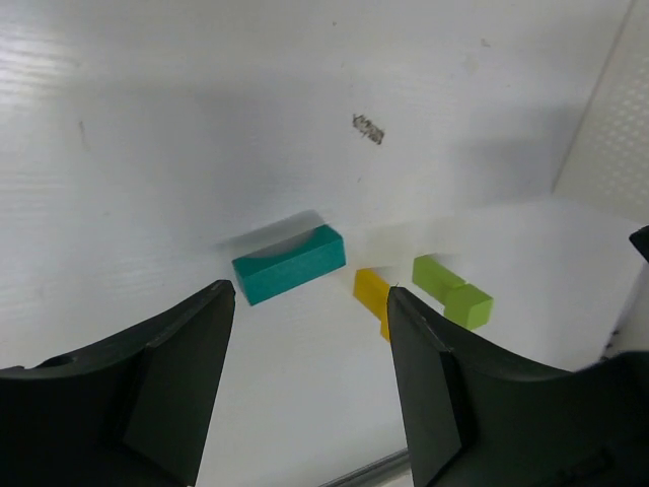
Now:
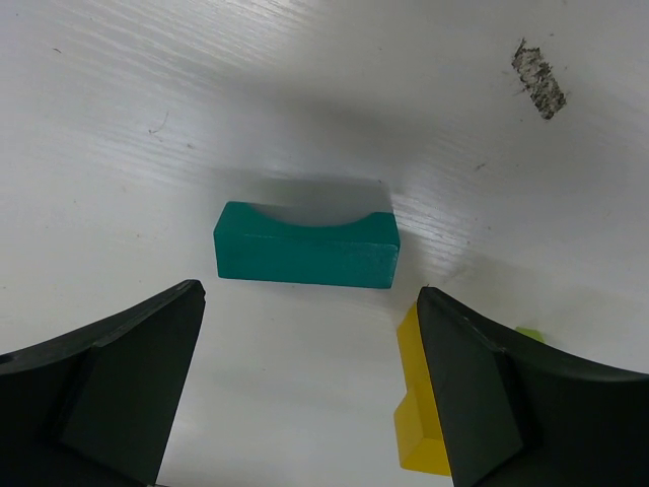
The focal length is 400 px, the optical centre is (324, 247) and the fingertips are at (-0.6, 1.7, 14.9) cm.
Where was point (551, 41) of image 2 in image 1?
[366, 109]
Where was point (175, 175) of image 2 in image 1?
[195, 259]
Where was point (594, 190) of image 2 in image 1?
[416, 168]
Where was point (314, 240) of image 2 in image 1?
[299, 256]
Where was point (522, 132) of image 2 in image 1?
[371, 154]
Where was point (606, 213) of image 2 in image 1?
[427, 177]
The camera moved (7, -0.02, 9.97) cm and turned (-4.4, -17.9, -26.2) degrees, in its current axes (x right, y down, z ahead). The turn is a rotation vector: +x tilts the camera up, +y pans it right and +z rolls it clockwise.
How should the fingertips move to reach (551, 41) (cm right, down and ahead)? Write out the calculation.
In image 1: (366, 109)
Lens distortion: small
Corrected for the turn = (366, 109) rotated by (4.4, 17.9, 26.2) degrees = (576, 125)
Shift in y = 125 - 41 = 84 px
Pixels from centre = 125 - 247 = -122 px
Depth = (focal length * move down - pixels from centre * move ahead) / shift = (400 * (-0.02) - (-122) * 9.97) / 84 = (-8 - (-1216.34)) / 84 = 1208.34 / 84 = 14.4 cm
Right of the camera: about 8.3 cm
Down from the camera: about -7.5 cm
From the fingertips = (right, down, depth) - fingertips = (8.3, -7.5, 14.4) - (-0.6, 1.7, 14.9) = (8.9, -9.2, -0.5) cm
Would the fingertips close on that exact spot? no
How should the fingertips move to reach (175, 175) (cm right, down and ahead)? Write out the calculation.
In image 1: (195, 259)
Lens distortion: small
Corrected for the turn = (195, 259) rotated by (4.4, 17.9, 26.2) degrees = (334, 201)
Shift in x = 334 - 175 = 159 px
Pixels from centre = 334 - 324 = 10 px
Depth = (focal length * move right - pixels from centre * move ahead) / shift = (400 * 7 - 10 * 9.97) / 159 = (2800 - 99.7) / 159 = 2700.3 / 159 = 17.0 cm
Right of the camera = (x - centre x) * depth / focal length = (175 - 324) * 17.0 / 400 = -6.3 cm
Down from the camera = (y - centre y) * depth / focal length = (175 - 247) * 17.0 / 400 = -3.1 cm
From the fingertips = (right, down, depth) - fingertips = (-6.3, -3.1, 17.0) - (-0.6, 1.7, 14.9) = (-5.7, -4.8, 2.1) cm
Would the fingertips close on that exact spot? no
